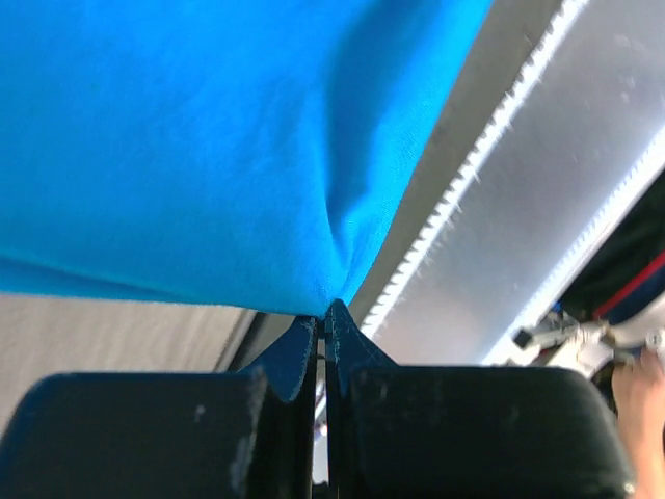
am i right that the spot at column 187, row 320 is further from camera than the spot at column 142, row 171
[a] No
[b] Yes
[b] Yes
Where along the depth axis is the spot at column 18, row 297, counting from the camera?
[a] 32.5 centimeters
[b] 16.9 centimeters
[b] 16.9 centimeters
Can you tell how far the spot at column 608, row 202 is from the camera?
[a] 14.1 centimeters
[b] 27.7 centimeters
[c] 106.1 centimeters
[d] 54.2 centimeters
[d] 54.2 centimeters
Check whether the spot at column 630, row 37 lies at a greater depth than the spot at column 483, row 103.
[a] No
[b] Yes
[b] Yes
How far away does the spot at column 129, row 356 sit from the point where this was shot?
[a] 38.7 centimeters
[b] 22.2 centimeters
[b] 22.2 centimeters
